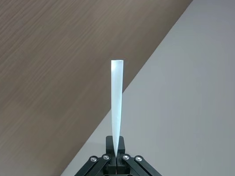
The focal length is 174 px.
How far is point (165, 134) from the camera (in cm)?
59.8
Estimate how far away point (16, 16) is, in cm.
23.9
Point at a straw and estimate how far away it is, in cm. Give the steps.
Pixel: (117, 103)
Endpoints: (117, 60), (117, 149)
Span in pixels = 149 − 60 = 89 px
Actual span ≈ 8.0 cm
Distance = focal length × actual span ÷ span in pixels = 174 × 8.0 ÷ 89 = 15.6 cm
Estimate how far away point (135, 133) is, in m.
0.641
